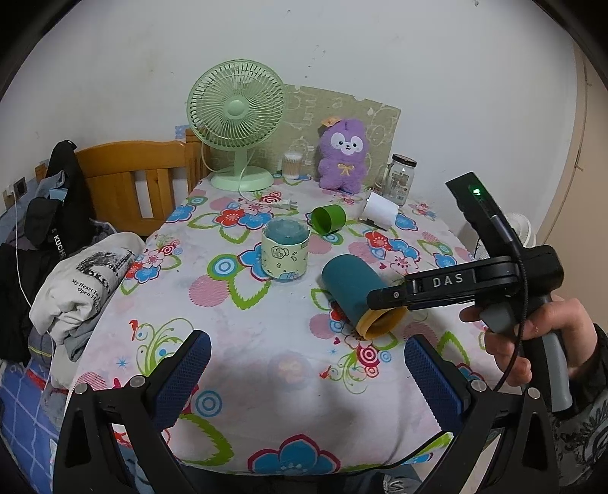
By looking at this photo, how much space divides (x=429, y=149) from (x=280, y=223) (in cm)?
66.5

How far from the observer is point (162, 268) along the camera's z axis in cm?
31.0

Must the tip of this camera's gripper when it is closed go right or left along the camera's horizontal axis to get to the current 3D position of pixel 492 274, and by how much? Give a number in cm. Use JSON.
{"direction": "right", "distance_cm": 12.1}

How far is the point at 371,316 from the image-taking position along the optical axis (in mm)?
237

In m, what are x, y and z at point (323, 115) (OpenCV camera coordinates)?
(0.052, -0.444, 0.590)

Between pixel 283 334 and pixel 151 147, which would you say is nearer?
pixel 283 334

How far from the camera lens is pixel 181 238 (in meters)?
0.373

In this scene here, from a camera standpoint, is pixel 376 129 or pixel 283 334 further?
pixel 376 129

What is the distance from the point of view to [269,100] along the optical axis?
401 mm

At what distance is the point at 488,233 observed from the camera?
135 mm

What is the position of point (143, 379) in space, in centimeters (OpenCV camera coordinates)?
(-6.1, 4.3, 6.4)

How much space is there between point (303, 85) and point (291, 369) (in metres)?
0.694

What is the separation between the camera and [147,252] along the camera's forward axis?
1.073ft

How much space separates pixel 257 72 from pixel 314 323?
1.595 ft

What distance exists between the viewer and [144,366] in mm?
192

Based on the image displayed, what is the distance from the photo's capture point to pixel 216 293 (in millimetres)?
294

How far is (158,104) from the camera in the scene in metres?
0.491

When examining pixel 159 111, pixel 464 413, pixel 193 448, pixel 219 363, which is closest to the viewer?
pixel 464 413

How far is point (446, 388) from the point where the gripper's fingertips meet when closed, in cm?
8.3

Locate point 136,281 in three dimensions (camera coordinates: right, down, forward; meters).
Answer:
(-0.251, 0.024, 0.278)

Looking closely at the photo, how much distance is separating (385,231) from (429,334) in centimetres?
27.1

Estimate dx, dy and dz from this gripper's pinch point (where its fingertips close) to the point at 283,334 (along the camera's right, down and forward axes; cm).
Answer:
(-2.6, 4.6, 13.2)

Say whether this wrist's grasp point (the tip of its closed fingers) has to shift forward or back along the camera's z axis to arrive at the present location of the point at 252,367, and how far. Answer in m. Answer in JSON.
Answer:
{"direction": "forward", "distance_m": 0.093}

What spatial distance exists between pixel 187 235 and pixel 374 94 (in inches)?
25.41

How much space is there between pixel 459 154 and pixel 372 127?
0.366 metres

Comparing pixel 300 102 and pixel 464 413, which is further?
pixel 300 102

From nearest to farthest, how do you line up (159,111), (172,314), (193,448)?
(193,448) < (172,314) < (159,111)
